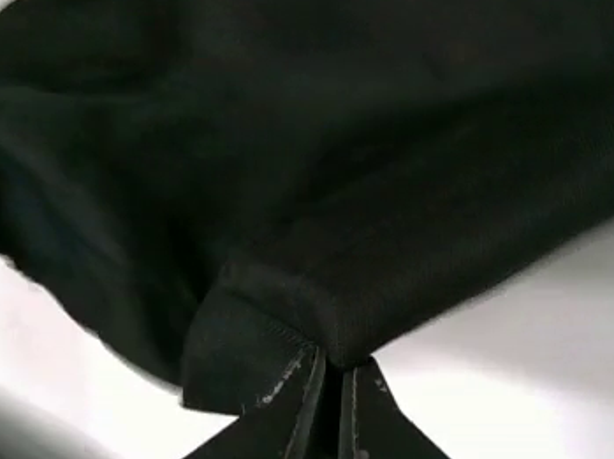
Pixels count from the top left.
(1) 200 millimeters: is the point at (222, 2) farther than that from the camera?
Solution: Yes.
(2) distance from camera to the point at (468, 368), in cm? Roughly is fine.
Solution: 35 centimeters.
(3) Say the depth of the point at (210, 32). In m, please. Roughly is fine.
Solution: 0.34 meters.
